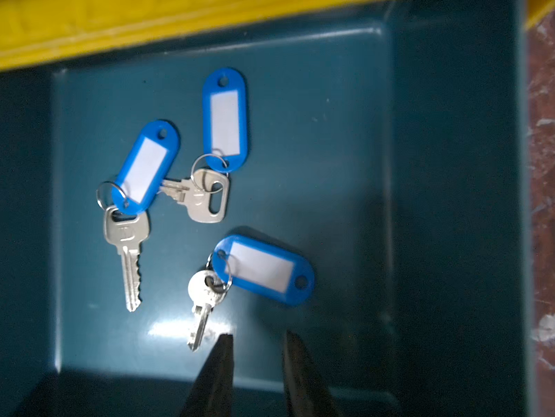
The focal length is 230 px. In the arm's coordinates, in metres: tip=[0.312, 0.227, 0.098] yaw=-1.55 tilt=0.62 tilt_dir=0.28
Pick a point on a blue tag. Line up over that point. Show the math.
Blue tag: at (223, 91)
Spot straight below the gripper: (266, 324)
Error right in the picture ≈ -0.019 m
Error up in the picture ≈ 0.107 m
Picture right, in the arm's axes = (cos(yaw), sin(yaw)) = (cos(-1.55), sin(-1.55)) = (0.021, -1.000)
Picture up, in the arm's axes = (-sin(yaw), cos(yaw)) = (1.000, 0.021)
Move = error right · picture right + error up · picture up = -0.019 · (0.021, -1.000) + 0.107 · (1.000, 0.021) = (0.107, 0.021) m
New position = tip + move = (0.312, 0.227) + (0.107, 0.021) = (0.419, 0.248) m
Length of the move = √(0.107² + 0.021²) = 0.109 m
Lined up before moving (within 0.02 m)? 0.109 ≥ 0.02, so no
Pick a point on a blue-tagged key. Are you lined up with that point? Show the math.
Blue-tagged key: at (270, 271)
Spot straight below the gripper: (266, 324)
Error right in the picture ≈ 0.003 m
Error up in the picture ≈ 0.025 m
Picture right, in the arm's axes = (cos(yaw), sin(yaw)) = (cos(-1.55), sin(-1.55)) = (0.021, -1.000)
Picture up, in the arm's axes = (-sin(yaw), cos(yaw)) = (1.000, 0.021)
Move = error right · picture right + error up · picture up = 0.003 · (0.021, -1.000) + 0.025 · (1.000, 0.021) = (0.025, -0.002) m
New position = tip + move = (0.312, 0.227) + (0.025, -0.002) = (0.337, 0.225) m
Length of the move = √(0.025² + (-0.002)²) = 0.025 m
Lined up (within 0.02 m)? 0.025 ≥ 0.02, so no
